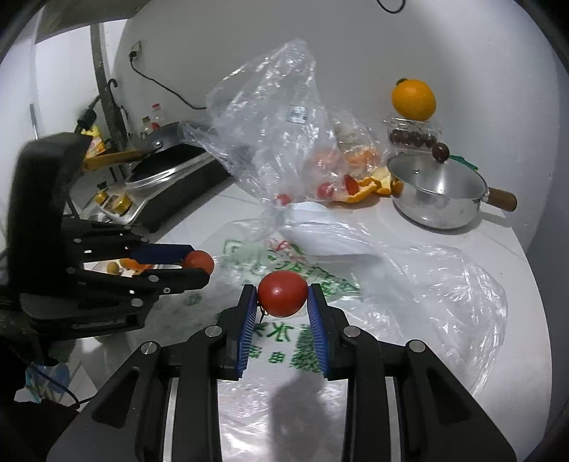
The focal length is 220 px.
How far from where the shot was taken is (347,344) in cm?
7.1

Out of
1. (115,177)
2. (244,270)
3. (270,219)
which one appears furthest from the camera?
(115,177)

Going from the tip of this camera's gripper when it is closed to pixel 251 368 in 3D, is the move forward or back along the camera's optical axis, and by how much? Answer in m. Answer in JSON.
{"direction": "forward", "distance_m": 0.030}

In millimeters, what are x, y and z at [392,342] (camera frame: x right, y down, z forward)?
(91, 90, 146)

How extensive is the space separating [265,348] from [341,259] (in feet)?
0.34

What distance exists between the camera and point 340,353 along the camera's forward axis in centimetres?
6.9

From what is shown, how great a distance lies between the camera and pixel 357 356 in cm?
6.2

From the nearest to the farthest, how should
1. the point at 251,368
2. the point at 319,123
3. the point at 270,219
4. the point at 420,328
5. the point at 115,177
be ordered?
the point at 420,328
the point at 251,368
the point at 270,219
the point at 319,123
the point at 115,177

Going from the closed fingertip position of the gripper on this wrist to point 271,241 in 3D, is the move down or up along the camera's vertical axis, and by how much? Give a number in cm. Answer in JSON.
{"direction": "up", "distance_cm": 2.8}

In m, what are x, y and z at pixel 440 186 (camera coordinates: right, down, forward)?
(0.218, -0.062, 0.237)

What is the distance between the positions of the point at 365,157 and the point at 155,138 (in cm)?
51.5

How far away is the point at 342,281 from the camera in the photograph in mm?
215

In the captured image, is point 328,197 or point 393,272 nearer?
point 393,272

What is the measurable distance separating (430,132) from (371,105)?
0.591ft

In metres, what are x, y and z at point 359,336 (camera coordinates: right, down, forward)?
(0.030, 0.040, 0.073)

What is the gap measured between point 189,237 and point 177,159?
0.21 m

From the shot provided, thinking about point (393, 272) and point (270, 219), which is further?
point (270, 219)

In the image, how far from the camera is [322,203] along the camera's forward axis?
0.34 meters

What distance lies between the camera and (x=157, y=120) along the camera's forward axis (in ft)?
2.16

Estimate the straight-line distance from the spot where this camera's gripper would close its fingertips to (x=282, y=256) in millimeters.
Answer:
116

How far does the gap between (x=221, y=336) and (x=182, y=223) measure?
1.176 feet

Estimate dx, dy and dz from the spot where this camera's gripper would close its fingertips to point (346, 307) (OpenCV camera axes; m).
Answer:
(0.061, 0.035, 0.063)

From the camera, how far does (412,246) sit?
0.24 meters

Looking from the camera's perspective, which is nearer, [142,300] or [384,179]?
[142,300]

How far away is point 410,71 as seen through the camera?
1.125 feet

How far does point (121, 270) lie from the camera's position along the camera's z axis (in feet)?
0.92

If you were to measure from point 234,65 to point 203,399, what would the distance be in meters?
0.74
